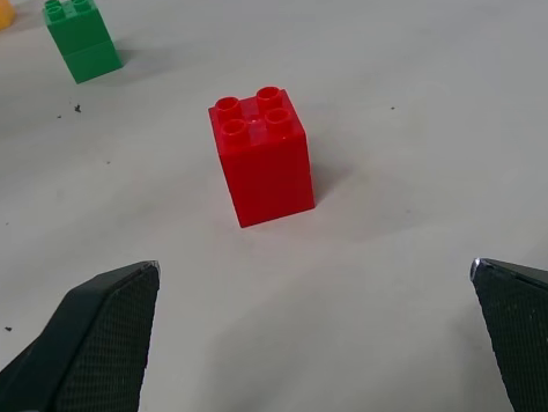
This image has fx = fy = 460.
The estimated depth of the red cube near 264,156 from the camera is 157 mm.
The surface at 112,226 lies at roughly 184 mm from the camera.
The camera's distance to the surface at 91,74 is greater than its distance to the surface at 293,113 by 118 mm.
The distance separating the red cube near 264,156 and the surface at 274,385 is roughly 74 mm.
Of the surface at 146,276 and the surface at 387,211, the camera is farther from the surface at 387,211.
